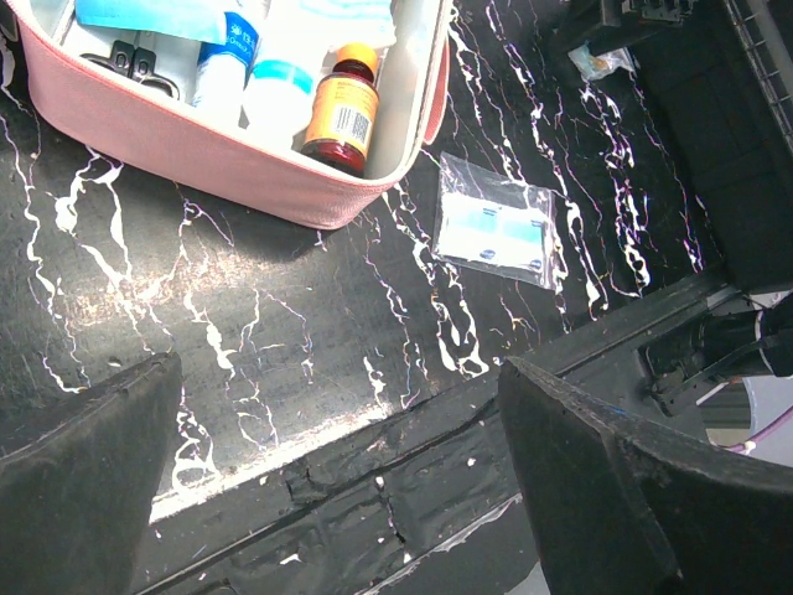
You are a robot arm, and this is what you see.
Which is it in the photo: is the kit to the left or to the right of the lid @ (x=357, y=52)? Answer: Left
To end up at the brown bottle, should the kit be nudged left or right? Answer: Right
